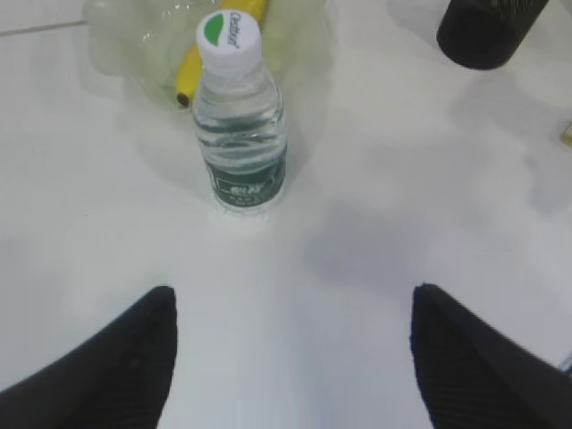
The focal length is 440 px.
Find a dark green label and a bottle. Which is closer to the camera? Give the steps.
Dark green label: pixel (253, 189), depth ~ 31.5 cm
Bottle: pixel (239, 116), depth ~ 25.4 cm
Compare the depths: 25.4 < 31.5
Closer: bottle
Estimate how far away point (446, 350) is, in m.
0.096
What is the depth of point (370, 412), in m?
0.305
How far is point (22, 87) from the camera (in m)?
0.421
